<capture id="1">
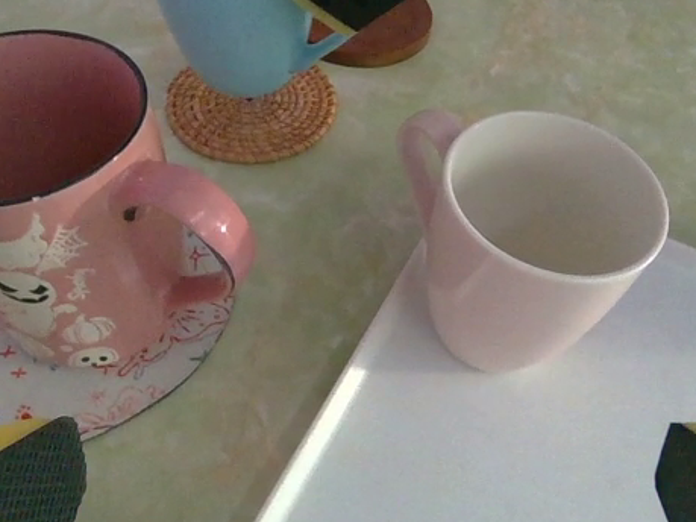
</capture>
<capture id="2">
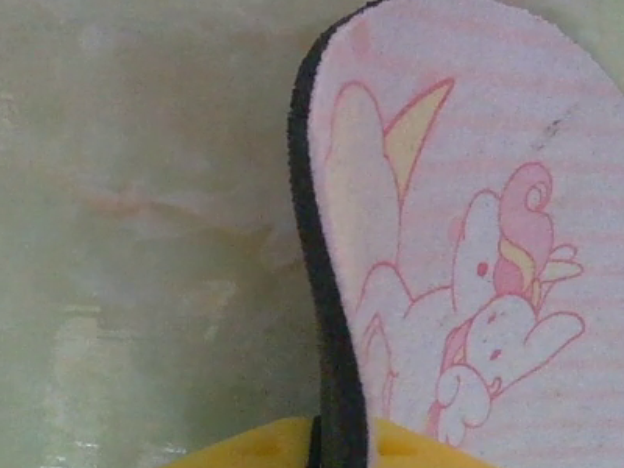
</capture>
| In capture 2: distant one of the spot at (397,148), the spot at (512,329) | The spot at (512,329) |
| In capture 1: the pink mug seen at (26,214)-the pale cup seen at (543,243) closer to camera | The pink mug |
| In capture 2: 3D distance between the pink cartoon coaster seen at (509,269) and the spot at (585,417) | 5 cm |
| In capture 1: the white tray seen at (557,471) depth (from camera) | 26 cm |
